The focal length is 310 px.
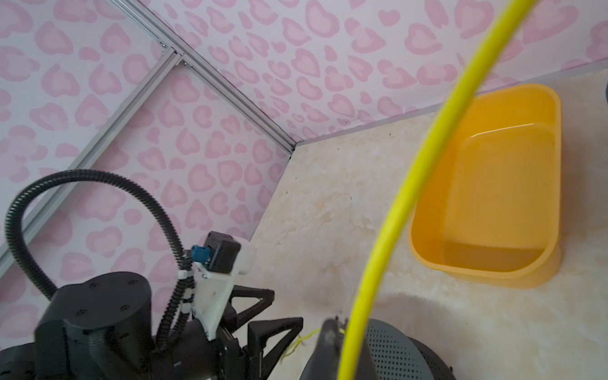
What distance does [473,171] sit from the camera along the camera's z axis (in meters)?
0.42

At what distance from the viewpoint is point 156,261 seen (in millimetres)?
792

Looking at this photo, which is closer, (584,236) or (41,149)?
(584,236)

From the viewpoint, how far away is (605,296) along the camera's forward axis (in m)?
0.26

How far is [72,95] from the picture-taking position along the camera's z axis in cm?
70.0

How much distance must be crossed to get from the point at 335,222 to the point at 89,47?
2.141 ft

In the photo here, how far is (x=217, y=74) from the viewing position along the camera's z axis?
0.85m

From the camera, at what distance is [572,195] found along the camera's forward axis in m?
0.32

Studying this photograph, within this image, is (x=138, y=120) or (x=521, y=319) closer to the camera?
(x=521, y=319)

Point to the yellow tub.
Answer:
[490, 180]

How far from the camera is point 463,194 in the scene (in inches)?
16.58

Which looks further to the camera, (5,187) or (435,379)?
(5,187)

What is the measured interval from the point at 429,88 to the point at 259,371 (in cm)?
51.6

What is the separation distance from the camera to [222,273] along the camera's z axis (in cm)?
32.3

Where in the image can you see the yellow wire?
[425, 152]

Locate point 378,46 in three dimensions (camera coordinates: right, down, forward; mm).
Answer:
(142, -252, 539)

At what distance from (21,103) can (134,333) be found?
24.91 inches

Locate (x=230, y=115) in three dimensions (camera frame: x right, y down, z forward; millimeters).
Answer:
(-206, -206, 897)

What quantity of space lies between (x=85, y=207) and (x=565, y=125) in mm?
885
